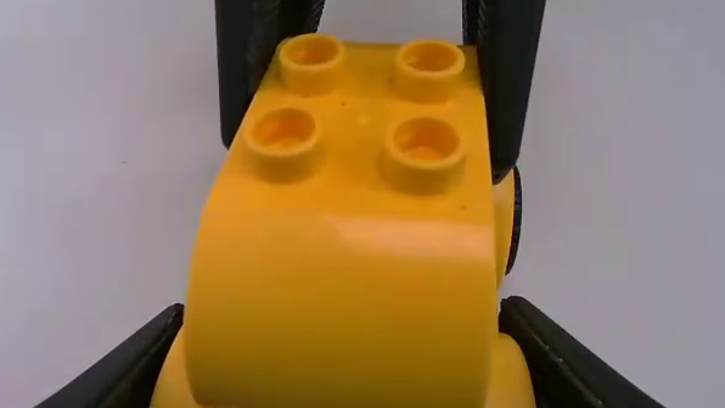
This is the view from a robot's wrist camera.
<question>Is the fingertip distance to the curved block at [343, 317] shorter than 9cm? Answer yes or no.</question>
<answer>yes</answer>
